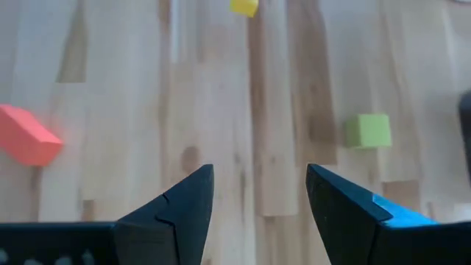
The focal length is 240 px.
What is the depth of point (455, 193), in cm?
24.7
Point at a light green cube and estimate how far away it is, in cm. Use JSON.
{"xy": [369, 130], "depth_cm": 22.3}
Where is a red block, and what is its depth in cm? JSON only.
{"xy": [28, 136], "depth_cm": 22.3}
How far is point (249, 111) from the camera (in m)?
0.258
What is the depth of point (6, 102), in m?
0.258
